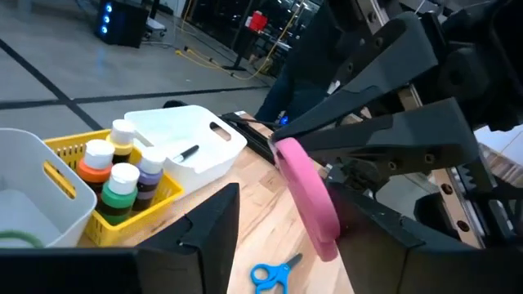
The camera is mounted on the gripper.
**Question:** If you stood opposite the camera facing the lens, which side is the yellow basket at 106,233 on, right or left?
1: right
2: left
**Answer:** 1

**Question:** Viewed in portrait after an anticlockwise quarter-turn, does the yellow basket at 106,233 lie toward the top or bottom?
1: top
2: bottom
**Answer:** 2

